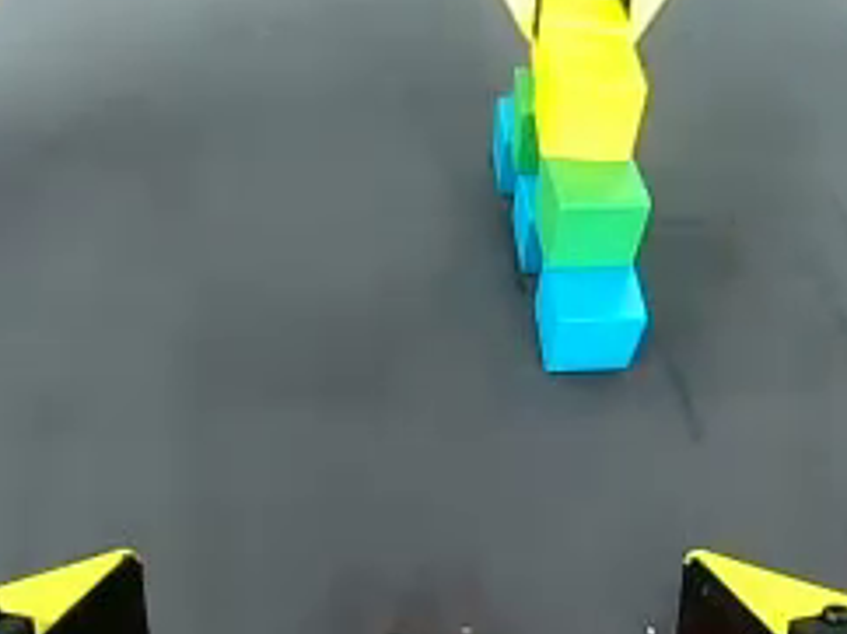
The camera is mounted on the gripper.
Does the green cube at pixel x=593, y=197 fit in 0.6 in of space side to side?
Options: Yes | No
No
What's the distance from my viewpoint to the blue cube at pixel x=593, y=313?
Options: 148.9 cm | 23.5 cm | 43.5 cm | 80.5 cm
23.5 cm
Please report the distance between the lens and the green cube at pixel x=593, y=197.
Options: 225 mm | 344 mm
225 mm
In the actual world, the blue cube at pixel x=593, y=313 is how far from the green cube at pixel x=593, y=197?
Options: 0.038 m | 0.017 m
0.038 m
